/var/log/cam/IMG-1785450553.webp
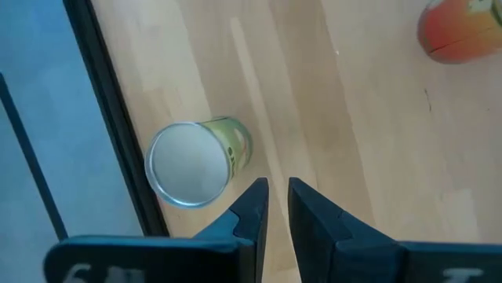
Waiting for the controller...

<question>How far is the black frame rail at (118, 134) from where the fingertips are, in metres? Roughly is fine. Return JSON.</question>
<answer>{"answer_m": 0.25}</answer>
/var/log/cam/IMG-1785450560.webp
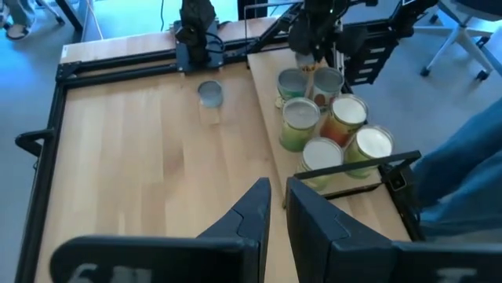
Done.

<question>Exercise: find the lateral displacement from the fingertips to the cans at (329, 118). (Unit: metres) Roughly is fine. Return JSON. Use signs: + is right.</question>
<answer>{"right_m": 0.14}</answer>
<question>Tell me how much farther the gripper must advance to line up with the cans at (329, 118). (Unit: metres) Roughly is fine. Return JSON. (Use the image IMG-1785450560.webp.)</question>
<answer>{"answer_m": 0.38}</answer>
